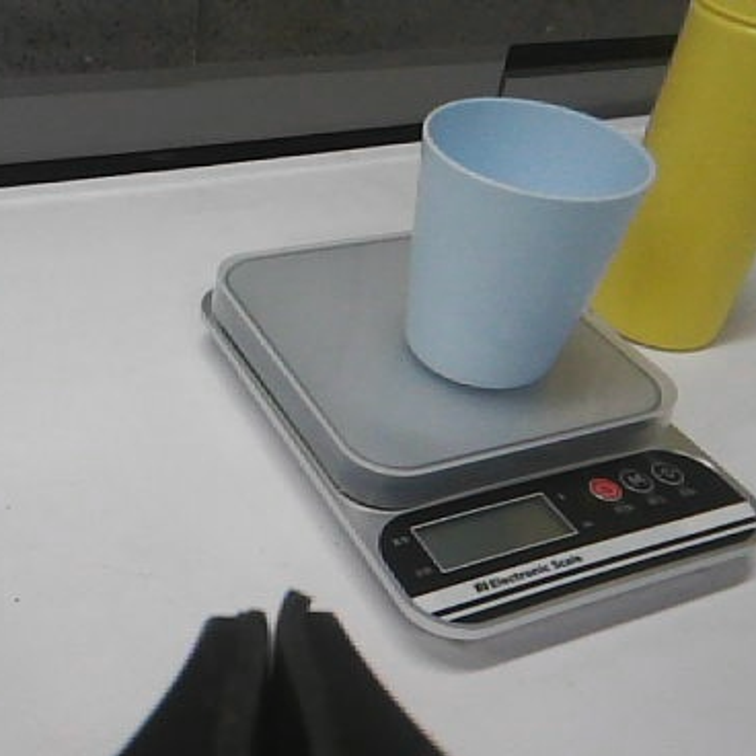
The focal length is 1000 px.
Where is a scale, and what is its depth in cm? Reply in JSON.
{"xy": [502, 508], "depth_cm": 34.7}
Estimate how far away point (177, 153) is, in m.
0.577
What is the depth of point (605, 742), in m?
0.305
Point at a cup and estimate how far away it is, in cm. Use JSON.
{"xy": [510, 292], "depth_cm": 33.5}
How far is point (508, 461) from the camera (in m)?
0.351
